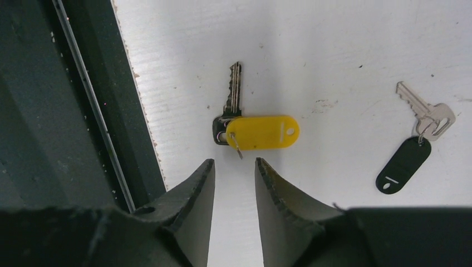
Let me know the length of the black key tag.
4.8 cm.
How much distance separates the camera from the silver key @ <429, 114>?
16.2 cm.
